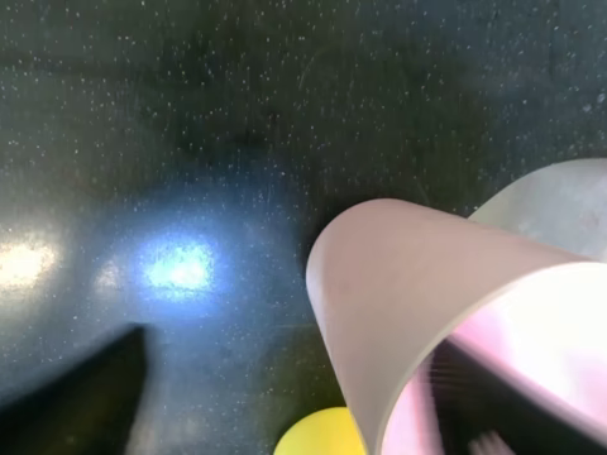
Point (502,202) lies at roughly 0.189 m from the camera.
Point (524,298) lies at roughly 0.129 m from the camera.
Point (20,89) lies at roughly 0.111 m from the camera.
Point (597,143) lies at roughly 0.198 m from the camera.
